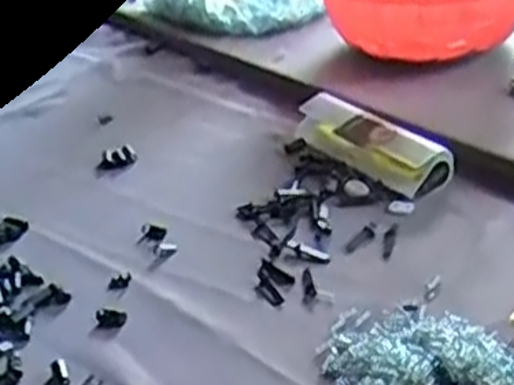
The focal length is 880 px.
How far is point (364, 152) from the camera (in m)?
0.71
